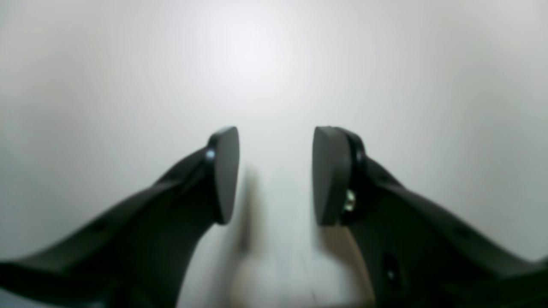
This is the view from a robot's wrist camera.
[INFO] depth to point (252, 238): 6.0 inches
[INFO] est. distance point (296, 146) to point (340, 119): 1.3 inches
[INFO] point (340, 119) camera distance: 5.9 inches
